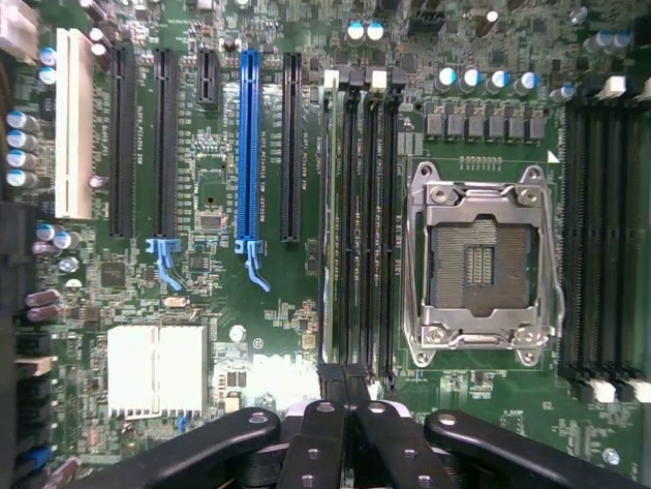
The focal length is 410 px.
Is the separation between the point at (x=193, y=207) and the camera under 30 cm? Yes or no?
Yes.
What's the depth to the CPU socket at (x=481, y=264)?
20.4 cm.
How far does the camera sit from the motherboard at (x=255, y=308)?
20.2 cm.
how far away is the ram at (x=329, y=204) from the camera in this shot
20.3 cm.
